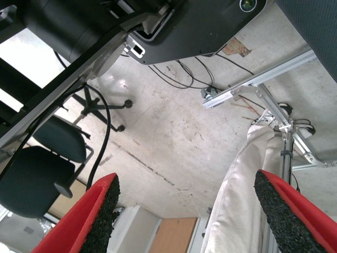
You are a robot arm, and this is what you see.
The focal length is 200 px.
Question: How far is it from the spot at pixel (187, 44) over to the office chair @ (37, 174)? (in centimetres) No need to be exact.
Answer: Approximately 138cm.

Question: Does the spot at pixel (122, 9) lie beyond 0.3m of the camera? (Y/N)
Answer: Y

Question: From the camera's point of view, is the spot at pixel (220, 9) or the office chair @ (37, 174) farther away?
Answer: The office chair @ (37, 174), by depth.

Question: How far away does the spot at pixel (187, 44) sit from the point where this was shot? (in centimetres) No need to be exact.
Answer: Somewhere near 79cm.

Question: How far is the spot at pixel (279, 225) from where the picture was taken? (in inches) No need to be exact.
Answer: About 3in from the camera.

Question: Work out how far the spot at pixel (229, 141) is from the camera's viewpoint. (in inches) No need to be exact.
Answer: It's 63in away.

